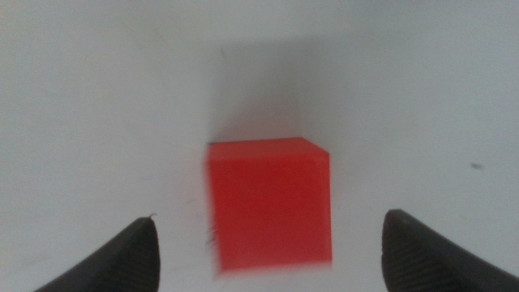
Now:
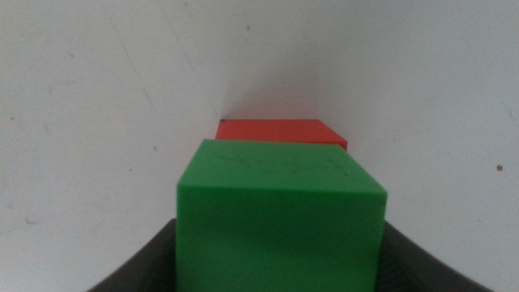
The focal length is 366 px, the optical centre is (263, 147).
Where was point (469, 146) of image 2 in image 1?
[445, 148]
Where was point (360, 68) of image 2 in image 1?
[334, 84]
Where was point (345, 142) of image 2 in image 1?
[328, 154]
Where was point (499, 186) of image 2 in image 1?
[479, 183]
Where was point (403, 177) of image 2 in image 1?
[387, 183]
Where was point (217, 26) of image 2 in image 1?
[196, 56]
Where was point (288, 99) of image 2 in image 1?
[269, 119]
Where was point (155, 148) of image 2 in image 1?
[145, 178]
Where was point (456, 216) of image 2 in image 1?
[443, 216]
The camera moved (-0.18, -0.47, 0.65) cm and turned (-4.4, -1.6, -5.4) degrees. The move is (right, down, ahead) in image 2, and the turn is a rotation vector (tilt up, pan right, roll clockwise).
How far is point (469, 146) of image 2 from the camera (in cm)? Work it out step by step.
Same point in image 1: (445, 148)
Lens distortion: small
With the camera's turn undone = (445, 148) rotated by (4.4, 1.6, 5.4) degrees = (459, 138)
Parallax in x = 459 − 469 = -10 px
Pixels from centre = 459 − 263 = 196 px
Depth = (focal length × move right − pixels from centre × move ahead) / parallax = (366 × (-0.18) − 196 × 0.65) / (-10) = (-65.88 − 127.4) / (-10) = -193.28 / (-10) = 19.3 cm
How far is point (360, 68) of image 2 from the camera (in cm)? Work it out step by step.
Same point in image 1: (334, 84)
Lens distortion: small
With the camera's turn undone = (334, 84) rotated by (4.4, 1.6, 5.4) degrees = (353, 62)
Parallax in x = 353 − 360 = -7 px, too small to triangulate
Estimated depth ≈ 17.6 cm
